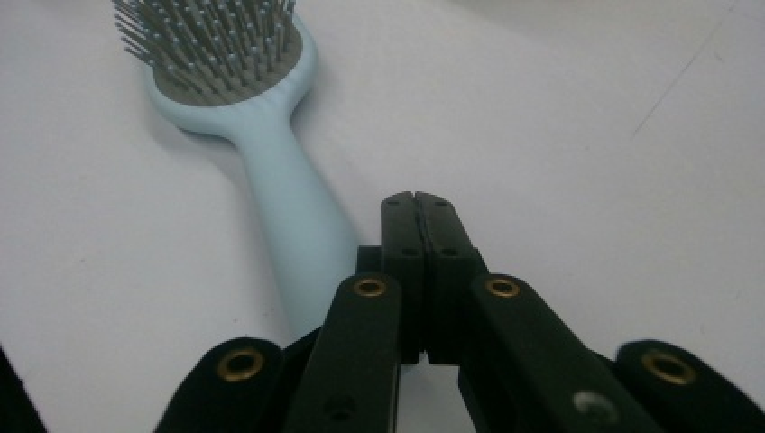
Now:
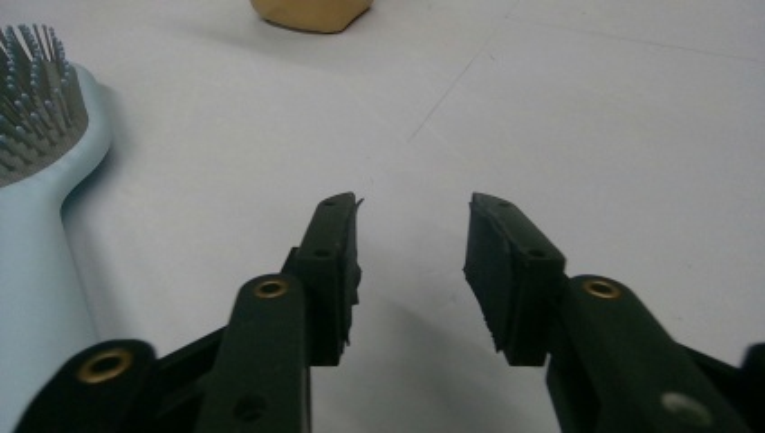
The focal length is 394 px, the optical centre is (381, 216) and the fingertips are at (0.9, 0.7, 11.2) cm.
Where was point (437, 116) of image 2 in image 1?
[660, 115]
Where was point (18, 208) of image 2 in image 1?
[257, 126]
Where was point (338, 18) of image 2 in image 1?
out of view
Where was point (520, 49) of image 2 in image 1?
[752, 53]
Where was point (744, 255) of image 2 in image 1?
out of view
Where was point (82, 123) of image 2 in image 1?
[299, 48]
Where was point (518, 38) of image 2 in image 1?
[749, 39]
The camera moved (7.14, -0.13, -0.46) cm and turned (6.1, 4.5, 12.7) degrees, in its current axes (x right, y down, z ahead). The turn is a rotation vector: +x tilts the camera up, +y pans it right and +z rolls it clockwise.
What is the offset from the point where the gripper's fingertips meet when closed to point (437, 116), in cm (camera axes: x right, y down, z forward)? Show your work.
In image 1: (660, 115)
Lens distortion: small
With the camera's turn undone = (660, 115) rotated by (-6.1, -4.5, -12.7) degrees = (587, 111)
Shift in x = 587 - 437 = 150 px
Pixels from centre = 587 - 381 = 206 px
Depth = (focal length * move right - pixels from centre * move ahead) / shift = (394 * 7.14 - 206 * (-0.46)) / 150 = (2813.16 - (-94.76)) / 150 = 2907.92 / 150 = 19.4 cm
Right of the camera = (x - centre x) * depth / focal length = (437 - 381) * 19.4 / 394 = 2.8 cm
Down from the camera = (y - centre y) * depth / focal length = (116 - 216) * 19.4 / 394 = -4.9 cm
Offset = (right, down, depth) - fingertips = (2.8, -4.9, 19.4) - (0.9, 0.7, 11.2) = (1.9, -5.6, 8.2) cm
Is that point where the fingertips would close? no
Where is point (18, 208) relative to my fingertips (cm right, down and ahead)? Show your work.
In image 1: (257, 126)
Lens distortion: small
With the camera's turn undone = (257, 126) rotated by (-6.1, -4.5, -12.7) degrees = (212, 200)
Shift in x = 212 - 18 = 194 px
Pixels from centre = 212 - 381 = -169 px
Depth = (focal length * move right - pixels from centre * move ahead) / shift = (394 * 7.14 - (-169) * (-0.46)) / 194 = (2813.16 - 77.74) / 194 = 2735.42 / 194 = 14.1 cm
Right of the camera = (x - centre x) * depth / focal length = (18 - 381) * 14.1 / 394 = -13.0 cm
Down from the camera = (y - centre y) * depth / focal length = (208 - 216) * 14.1 / 394 = -0.3 cm
Offset = (right, down, depth) - fingertips = (-13.0, -0.3, 14.1) - (0.9, 0.7, 11.2) = (-13.9, -1.0, 2.9) cm
Is that point where the fingertips would close? no
